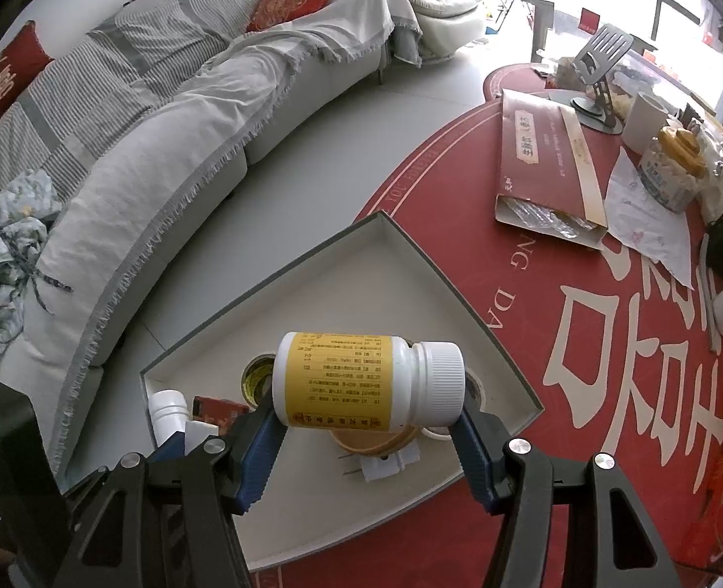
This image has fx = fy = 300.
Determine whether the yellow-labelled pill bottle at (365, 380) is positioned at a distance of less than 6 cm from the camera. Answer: no
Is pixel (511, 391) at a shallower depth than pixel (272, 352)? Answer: yes
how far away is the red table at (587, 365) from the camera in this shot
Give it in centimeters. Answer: 20.1
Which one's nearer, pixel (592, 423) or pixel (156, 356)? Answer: pixel (592, 423)
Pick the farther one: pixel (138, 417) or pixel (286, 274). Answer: pixel (138, 417)
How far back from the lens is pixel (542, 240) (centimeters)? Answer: 26.3
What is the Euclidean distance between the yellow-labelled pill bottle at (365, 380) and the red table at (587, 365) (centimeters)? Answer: 22.3
